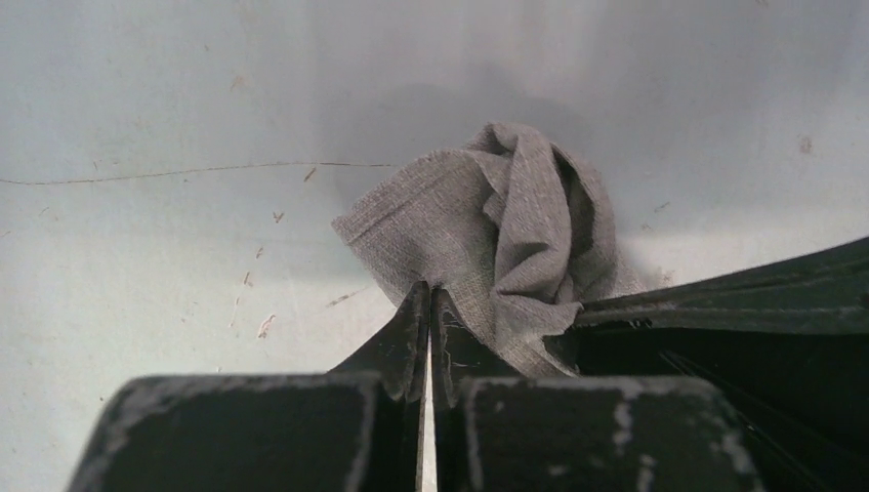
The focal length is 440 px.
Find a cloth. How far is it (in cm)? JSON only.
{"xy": [492, 226], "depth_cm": 14.3}
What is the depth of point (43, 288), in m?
0.161
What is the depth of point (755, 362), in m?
0.088
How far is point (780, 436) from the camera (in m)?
0.085
